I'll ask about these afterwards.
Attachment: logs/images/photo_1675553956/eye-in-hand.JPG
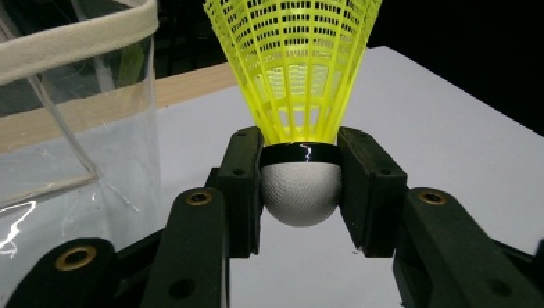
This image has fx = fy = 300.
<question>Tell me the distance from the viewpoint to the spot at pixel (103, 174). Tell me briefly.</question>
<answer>30.0 centimetres or so.</answer>
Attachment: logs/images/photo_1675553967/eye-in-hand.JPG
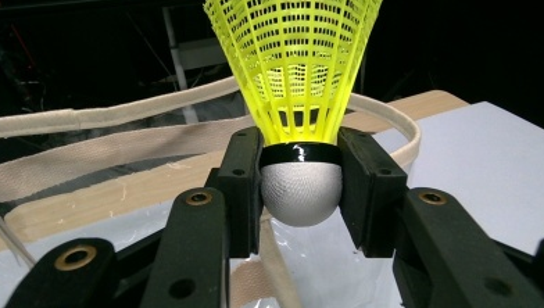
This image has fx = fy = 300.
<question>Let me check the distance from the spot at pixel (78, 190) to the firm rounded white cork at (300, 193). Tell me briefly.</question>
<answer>~44.1 centimetres</answer>
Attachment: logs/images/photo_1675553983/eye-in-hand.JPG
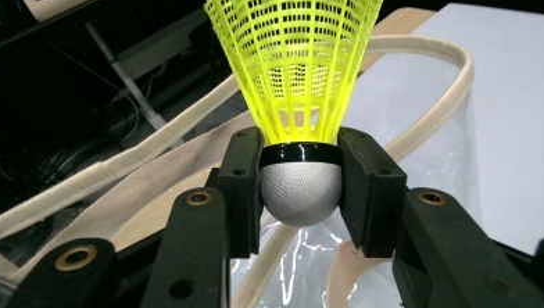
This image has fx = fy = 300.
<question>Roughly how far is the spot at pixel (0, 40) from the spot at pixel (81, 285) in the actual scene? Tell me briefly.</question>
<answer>My estimate is 96.9 centimetres.</answer>
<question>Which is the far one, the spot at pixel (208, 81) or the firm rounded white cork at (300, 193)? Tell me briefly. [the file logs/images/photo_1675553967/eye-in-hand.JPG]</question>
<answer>The spot at pixel (208, 81) is more distant.</answer>
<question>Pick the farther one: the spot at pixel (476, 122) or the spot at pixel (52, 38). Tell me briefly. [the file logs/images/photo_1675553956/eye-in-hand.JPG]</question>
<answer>The spot at pixel (476, 122) is further.</answer>
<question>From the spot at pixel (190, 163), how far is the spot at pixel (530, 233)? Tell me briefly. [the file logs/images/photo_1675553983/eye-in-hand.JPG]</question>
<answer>About 30.5 centimetres, straight-line.</answer>
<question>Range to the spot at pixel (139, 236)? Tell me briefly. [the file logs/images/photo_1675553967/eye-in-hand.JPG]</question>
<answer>That's 35.1 centimetres.</answer>
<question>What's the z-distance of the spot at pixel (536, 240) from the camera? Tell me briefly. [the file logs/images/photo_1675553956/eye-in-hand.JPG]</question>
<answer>The spot at pixel (536, 240) sits about 27.7 centimetres away.</answer>
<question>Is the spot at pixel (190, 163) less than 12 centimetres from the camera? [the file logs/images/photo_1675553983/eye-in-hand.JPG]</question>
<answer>no</answer>
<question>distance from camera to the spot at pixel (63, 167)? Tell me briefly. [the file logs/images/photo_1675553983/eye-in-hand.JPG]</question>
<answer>Depth: 160.6 centimetres.</answer>
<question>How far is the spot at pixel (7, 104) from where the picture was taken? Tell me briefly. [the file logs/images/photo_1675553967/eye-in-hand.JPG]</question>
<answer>The depth is 138.4 centimetres.</answer>
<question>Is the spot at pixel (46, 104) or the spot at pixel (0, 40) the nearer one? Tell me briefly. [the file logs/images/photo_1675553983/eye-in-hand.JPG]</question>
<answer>I'd say the spot at pixel (0, 40).</answer>
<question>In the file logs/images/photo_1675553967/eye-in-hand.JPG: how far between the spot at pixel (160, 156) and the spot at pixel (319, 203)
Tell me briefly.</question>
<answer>About 18.4 centimetres apart.</answer>
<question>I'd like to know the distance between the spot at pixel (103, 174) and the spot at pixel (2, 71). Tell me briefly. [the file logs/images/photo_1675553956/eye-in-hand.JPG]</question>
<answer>Close to 23.0 centimetres.</answer>
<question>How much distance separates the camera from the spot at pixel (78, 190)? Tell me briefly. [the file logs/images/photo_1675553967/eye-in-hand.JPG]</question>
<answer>Looks like 42.7 centimetres.</answer>
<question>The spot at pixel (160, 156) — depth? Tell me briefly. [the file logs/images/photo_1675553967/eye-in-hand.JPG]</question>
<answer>Looks like 24.1 centimetres.</answer>
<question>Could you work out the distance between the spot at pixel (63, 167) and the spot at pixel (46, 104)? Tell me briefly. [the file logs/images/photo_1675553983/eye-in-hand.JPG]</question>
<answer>It's about 35.8 centimetres.</answer>
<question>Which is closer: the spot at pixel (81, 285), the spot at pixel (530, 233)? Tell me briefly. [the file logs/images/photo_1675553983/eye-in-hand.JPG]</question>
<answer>The spot at pixel (81, 285) is closer to the camera.</answer>
